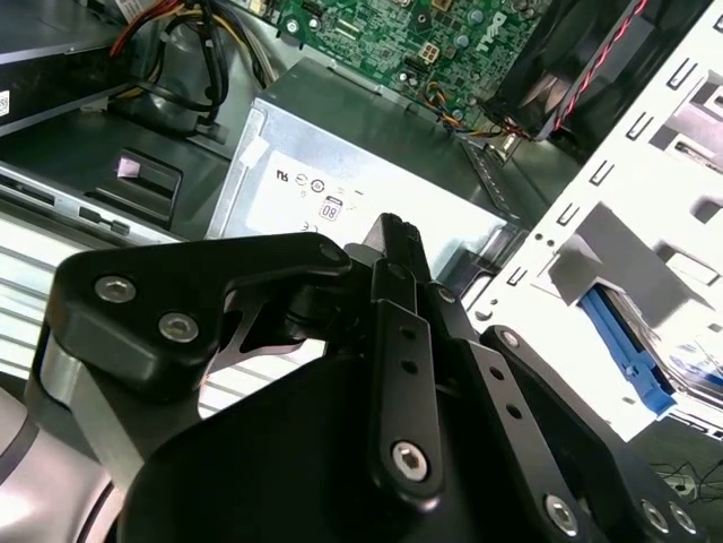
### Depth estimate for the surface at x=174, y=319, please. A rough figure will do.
7 cm.

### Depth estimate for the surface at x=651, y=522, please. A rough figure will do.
7 cm.

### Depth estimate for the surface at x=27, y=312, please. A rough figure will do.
25 cm.

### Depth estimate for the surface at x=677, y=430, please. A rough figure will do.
168 cm.

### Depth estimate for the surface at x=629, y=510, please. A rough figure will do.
8 cm.

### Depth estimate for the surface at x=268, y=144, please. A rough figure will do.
20 cm.

